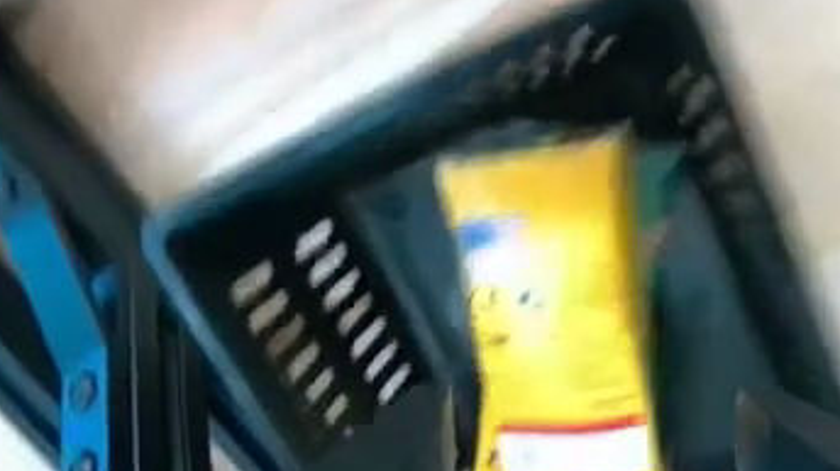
I need to move sideways to line up with the yellow-and-white packet, and the move is 0.2 cm left.
Moving straight along its axis, the tool tip reaches the level of the yellow-and-white packet after 5.8 cm.
